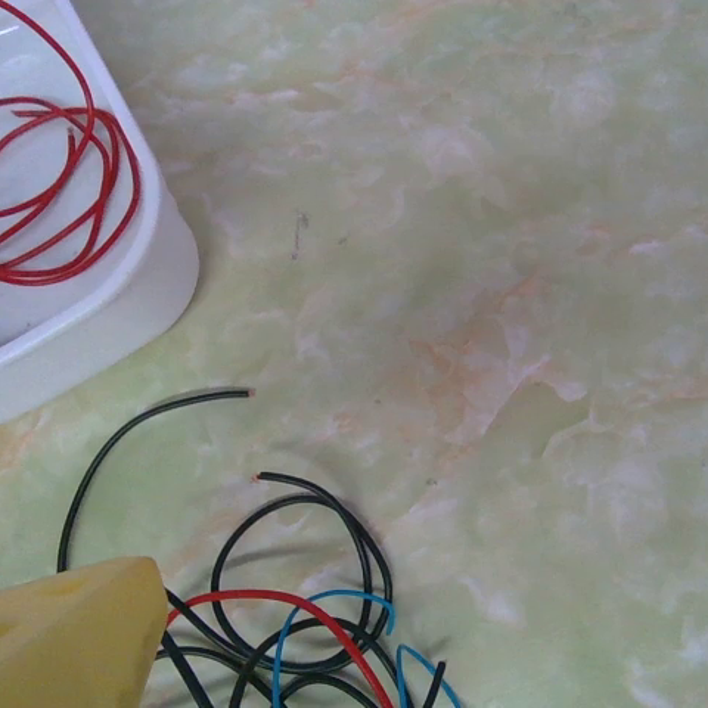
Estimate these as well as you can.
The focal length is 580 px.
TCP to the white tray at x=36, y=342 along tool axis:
11.5 centimetres.
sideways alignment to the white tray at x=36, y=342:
Left by 14.4 centimetres.
